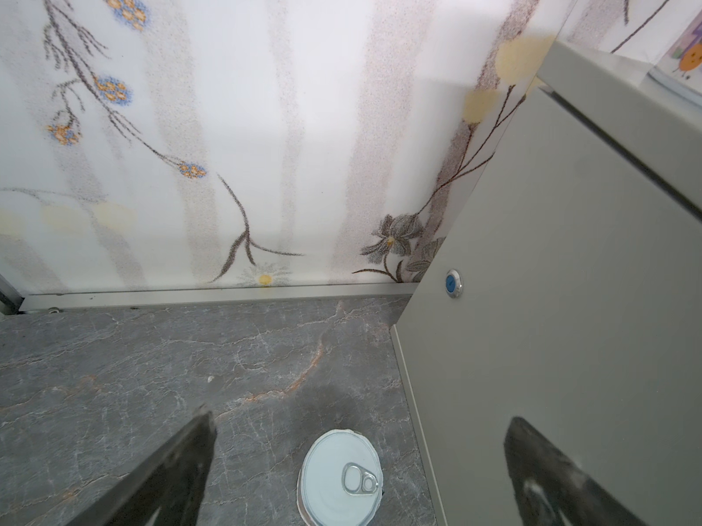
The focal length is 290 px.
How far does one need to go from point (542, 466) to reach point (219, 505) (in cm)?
32.2

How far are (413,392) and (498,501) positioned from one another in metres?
0.143

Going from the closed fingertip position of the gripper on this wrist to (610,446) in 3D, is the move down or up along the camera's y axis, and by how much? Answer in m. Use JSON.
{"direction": "down", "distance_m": 0.038}

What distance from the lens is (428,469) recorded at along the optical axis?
329 millimetres

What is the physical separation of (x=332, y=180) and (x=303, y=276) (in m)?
0.170

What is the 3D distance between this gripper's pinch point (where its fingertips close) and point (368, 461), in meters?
0.221

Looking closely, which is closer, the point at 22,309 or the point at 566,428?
the point at 566,428

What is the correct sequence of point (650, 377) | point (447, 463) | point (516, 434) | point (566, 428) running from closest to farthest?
point (516, 434) < point (650, 377) < point (566, 428) < point (447, 463)

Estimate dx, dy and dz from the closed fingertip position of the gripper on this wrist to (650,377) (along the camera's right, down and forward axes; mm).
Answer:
(135, -1, 37)

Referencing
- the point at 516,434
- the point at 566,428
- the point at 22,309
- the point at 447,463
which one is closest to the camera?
the point at 516,434

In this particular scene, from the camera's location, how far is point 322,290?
1.541 ft

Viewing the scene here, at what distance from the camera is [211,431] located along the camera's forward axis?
98mm

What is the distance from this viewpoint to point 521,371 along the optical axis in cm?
20.3

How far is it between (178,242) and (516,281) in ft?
1.240

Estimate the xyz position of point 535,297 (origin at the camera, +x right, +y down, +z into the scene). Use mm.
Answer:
(122, 21, 192)

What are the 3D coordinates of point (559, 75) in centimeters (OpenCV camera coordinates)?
(12.4, -10.5, 17.1)

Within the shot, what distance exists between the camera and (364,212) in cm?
40.3

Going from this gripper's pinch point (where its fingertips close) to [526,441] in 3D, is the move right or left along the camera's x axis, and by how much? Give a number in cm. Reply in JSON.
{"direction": "right", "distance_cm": 4.7}

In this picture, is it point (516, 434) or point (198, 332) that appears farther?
point (198, 332)

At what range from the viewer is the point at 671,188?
0.409ft

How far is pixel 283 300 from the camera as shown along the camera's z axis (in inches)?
17.09

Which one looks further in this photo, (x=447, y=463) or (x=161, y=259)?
(x=161, y=259)

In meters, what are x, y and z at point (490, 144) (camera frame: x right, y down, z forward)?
(0.175, -0.139, 0.362)

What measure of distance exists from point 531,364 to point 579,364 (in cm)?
3.4

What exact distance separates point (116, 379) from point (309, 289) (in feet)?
0.818

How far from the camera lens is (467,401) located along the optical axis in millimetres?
264

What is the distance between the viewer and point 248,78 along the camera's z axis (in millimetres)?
261
